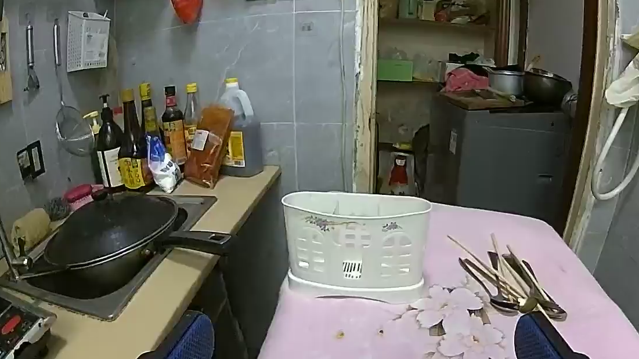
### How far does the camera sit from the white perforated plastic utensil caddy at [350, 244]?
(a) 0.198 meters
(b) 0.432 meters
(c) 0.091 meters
(b) 0.432 meters

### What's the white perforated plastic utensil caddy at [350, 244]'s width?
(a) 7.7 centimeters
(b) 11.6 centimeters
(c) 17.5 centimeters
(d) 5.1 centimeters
(c) 17.5 centimeters

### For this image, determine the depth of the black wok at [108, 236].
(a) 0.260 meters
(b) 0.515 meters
(b) 0.515 meters

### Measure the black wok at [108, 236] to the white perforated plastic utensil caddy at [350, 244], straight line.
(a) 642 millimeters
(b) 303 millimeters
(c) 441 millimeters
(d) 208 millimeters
(c) 441 millimeters

